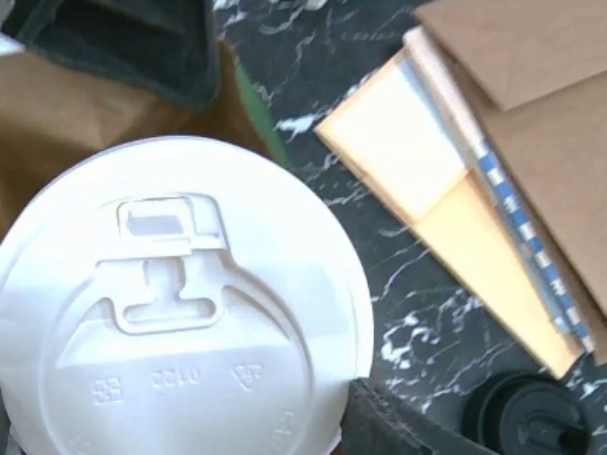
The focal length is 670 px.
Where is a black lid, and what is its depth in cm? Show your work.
Location: (522, 420)
Edge pixels: (475, 393), (589, 447)
Size in pixels = √((589 − 475)² + (447 − 393)²) = 126 px
True size ≈ 8.5 cm
Depth = focal length × true size / size in pixels = 670 × 8.5 / 126 = 45.2 cm
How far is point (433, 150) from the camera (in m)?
0.523
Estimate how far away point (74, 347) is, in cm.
14.0
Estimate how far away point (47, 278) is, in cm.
13.3
